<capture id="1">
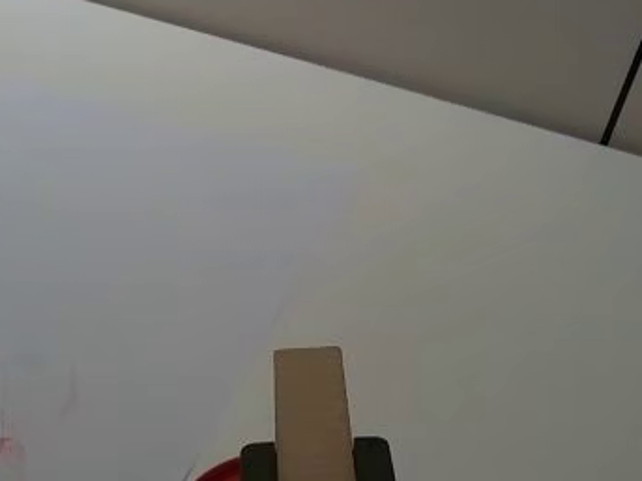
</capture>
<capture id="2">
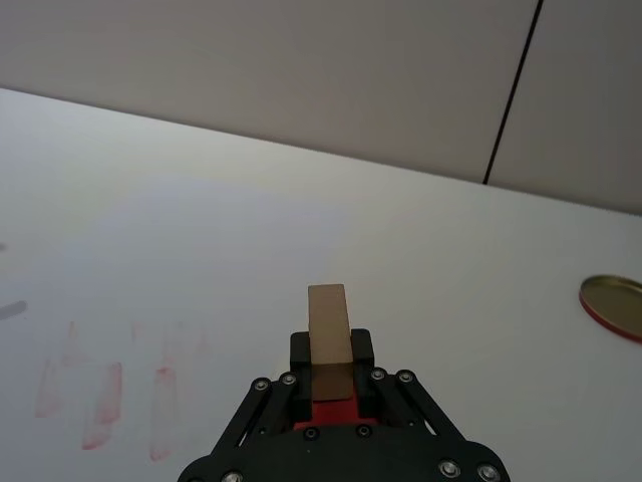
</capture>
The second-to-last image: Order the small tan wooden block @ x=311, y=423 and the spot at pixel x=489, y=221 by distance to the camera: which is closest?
small tan wooden block @ x=311, y=423
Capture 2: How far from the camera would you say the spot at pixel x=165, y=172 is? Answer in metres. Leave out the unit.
0.416
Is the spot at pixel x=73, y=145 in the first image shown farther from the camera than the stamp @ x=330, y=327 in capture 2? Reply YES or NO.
YES
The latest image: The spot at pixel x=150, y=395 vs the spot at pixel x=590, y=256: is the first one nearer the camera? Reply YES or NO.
YES
